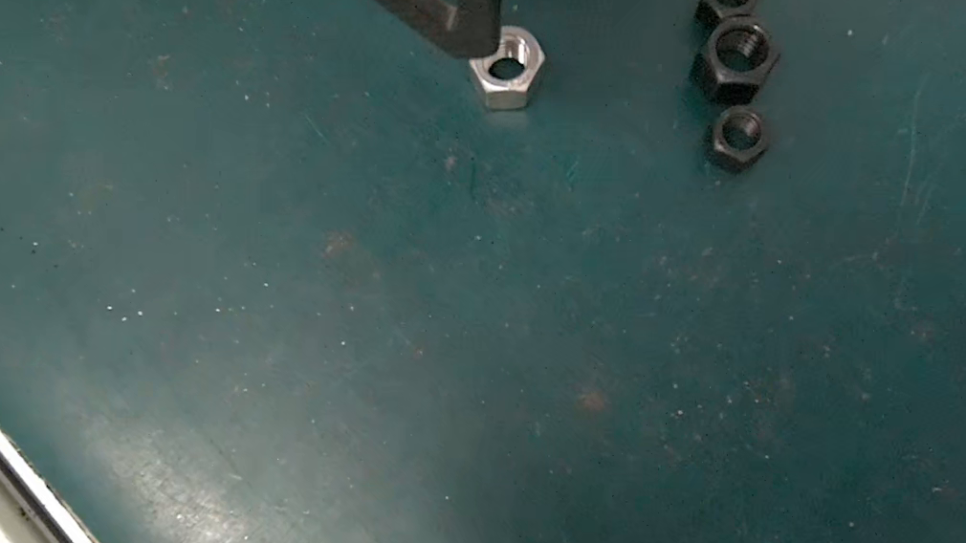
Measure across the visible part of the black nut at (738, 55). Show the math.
Real span ~ 3.0 cm
Edge pixels: (710, 99), (761, 22)
Span in pixels = sqrt((761 - 710)**2 + (99 - 22)**2) = 92 px
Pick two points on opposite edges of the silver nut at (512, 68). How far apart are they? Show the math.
Real span ~ 2.8 cm
Edge pixels: (483, 98), (538, 42)
Span in pixels = sqrt((538 - 483)**2 + (98 - 42)**2) = 78 px
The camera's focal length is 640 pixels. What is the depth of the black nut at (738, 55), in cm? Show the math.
Distance from the camera = focal length * real span / span in pixels = 640 * 3.0 / 92 = 20.9 cm
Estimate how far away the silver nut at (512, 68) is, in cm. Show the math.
Distance from the camera = focal length * real span / span in pixels = 640 * 2.8 / 78 = 23.0 cm
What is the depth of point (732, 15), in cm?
22.7
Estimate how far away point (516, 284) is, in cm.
22.6
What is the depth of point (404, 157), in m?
0.24
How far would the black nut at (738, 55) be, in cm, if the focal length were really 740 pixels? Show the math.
Distance from the camera = focal length * real span / span in pixels = 740 * 3.0 / 92 = 24.1 cm
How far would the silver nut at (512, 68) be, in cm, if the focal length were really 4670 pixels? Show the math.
Distance from the camera = focal length * real span / span in pixels = 4670 * 2.8 / 78 = 167.6 cm
